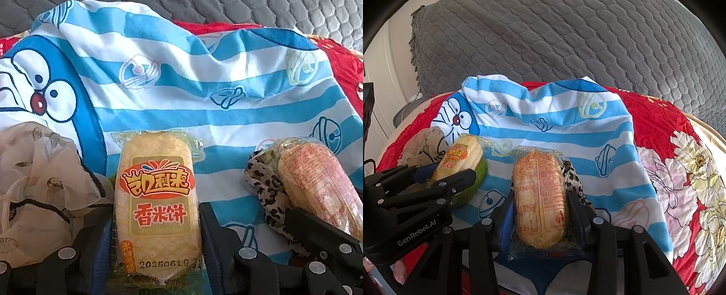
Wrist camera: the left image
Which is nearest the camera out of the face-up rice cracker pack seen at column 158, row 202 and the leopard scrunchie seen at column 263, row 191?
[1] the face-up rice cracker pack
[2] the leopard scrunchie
1
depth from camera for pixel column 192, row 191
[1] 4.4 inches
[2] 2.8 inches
1
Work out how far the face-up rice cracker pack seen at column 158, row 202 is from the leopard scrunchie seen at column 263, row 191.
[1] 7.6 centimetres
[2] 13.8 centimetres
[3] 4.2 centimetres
1
